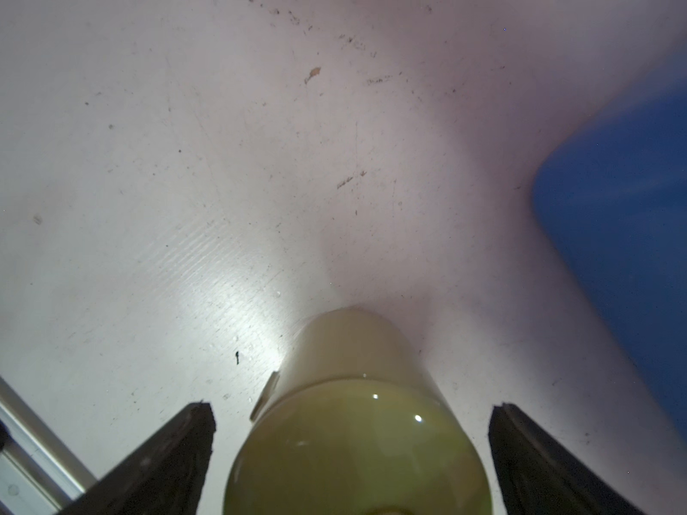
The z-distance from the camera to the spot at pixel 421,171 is 15.9 cm.
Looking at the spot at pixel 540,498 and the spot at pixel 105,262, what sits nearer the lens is the spot at pixel 540,498.
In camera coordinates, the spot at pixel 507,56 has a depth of 15.4 cm.
